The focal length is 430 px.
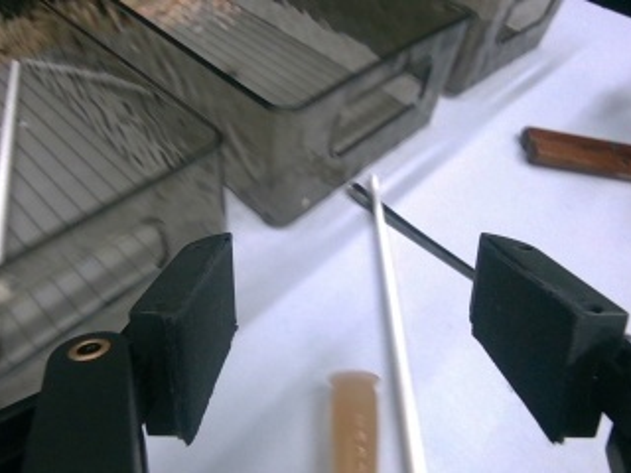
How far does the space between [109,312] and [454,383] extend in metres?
0.149

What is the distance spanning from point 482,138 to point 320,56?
0.462 feet

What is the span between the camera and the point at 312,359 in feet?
0.626

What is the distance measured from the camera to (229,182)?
0.238m

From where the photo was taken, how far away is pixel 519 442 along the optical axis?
0.586 feet

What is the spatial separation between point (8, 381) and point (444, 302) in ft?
0.607

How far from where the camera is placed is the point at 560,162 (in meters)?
0.279

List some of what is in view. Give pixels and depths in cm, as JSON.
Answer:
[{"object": "tan spoon", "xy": [351, 418], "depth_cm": 16.2}, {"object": "white stick", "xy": [395, 326], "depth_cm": 20.4}]

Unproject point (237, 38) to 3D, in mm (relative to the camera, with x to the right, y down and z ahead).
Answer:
(-62, -159, 342)

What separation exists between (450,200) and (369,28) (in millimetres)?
136

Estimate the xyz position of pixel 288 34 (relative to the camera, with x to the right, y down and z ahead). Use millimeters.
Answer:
(-22, -167, 352)

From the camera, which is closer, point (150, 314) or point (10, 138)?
point (150, 314)

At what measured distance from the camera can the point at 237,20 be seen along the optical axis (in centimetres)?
35.8

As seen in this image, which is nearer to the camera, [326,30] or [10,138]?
[10,138]

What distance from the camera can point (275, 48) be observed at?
338 millimetres

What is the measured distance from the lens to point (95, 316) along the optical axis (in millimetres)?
162

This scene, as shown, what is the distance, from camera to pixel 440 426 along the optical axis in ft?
0.588

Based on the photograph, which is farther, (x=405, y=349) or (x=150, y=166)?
(x=150, y=166)
